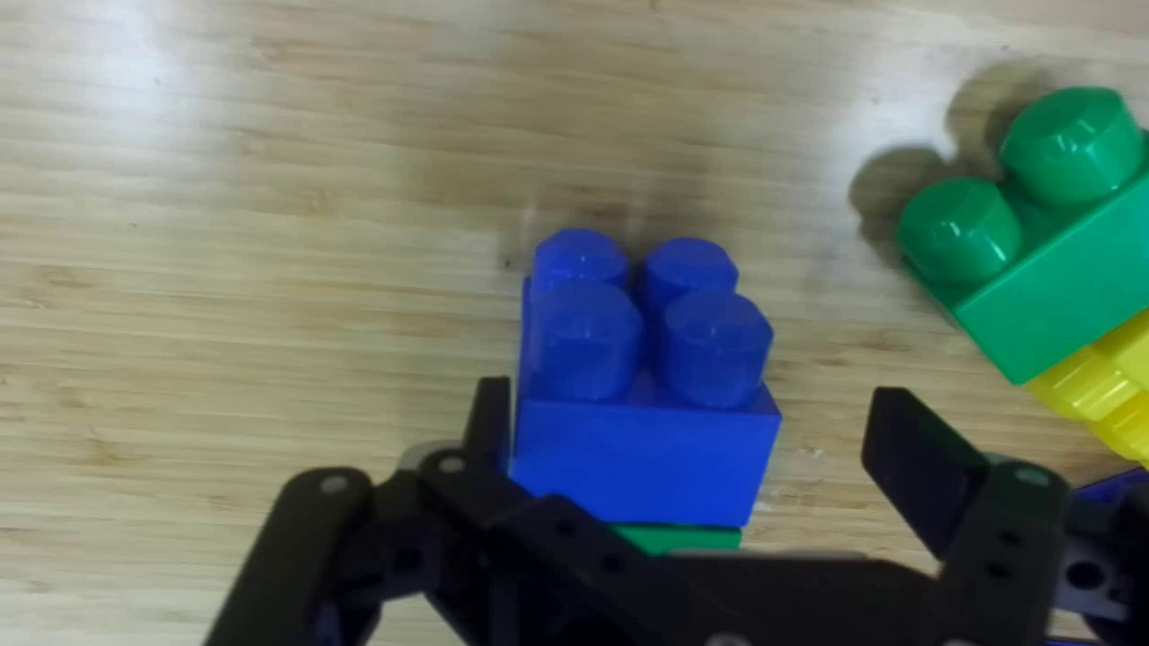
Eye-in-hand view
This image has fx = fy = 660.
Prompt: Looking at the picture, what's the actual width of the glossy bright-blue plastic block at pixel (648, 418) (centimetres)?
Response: 6.0 centimetres.

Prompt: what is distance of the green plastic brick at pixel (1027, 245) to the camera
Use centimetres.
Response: 17.2 centimetres.

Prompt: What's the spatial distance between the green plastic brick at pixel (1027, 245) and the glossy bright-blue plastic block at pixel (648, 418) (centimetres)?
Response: 11.1 centimetres.

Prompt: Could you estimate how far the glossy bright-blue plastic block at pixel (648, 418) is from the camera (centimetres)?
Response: 15.5 centimetres.

